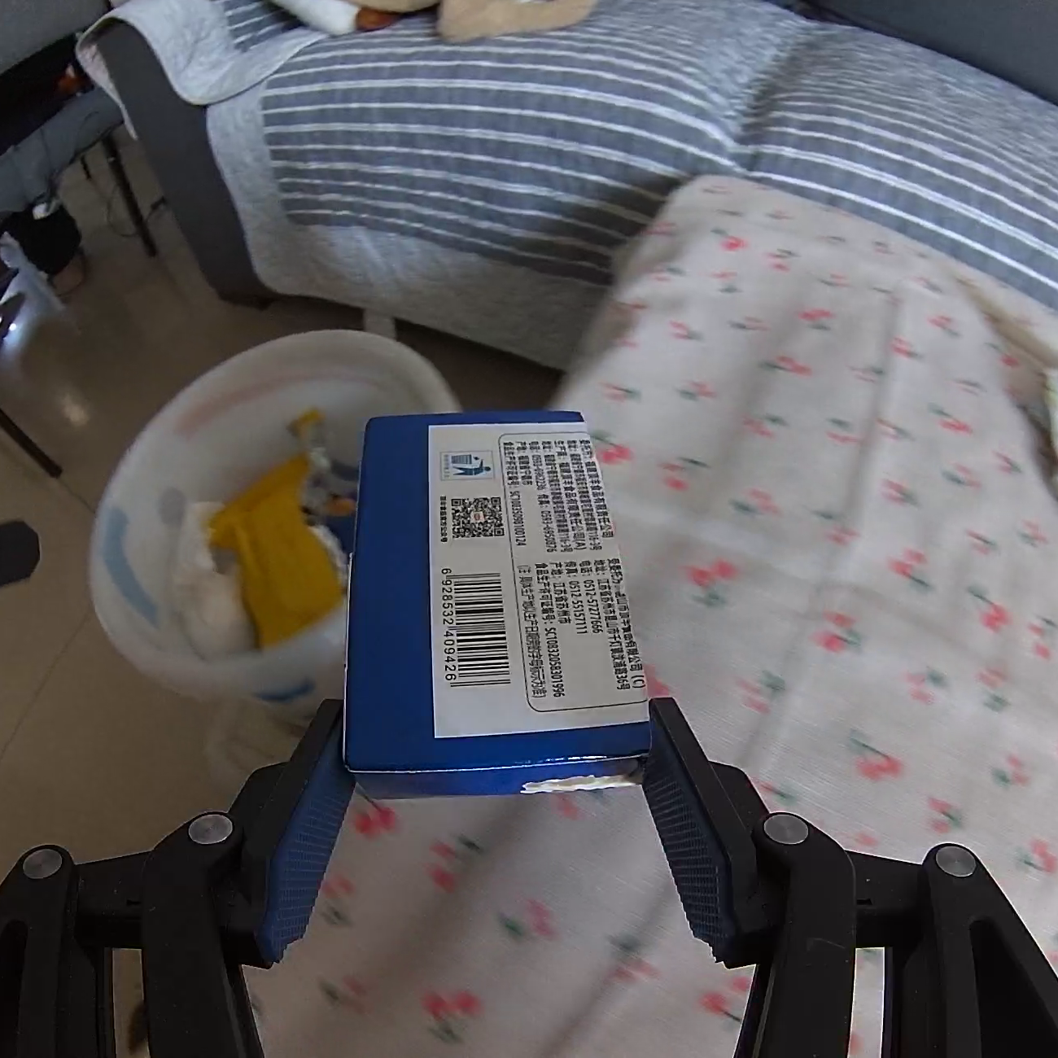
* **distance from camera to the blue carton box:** 4.2 in
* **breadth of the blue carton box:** 2.2 in
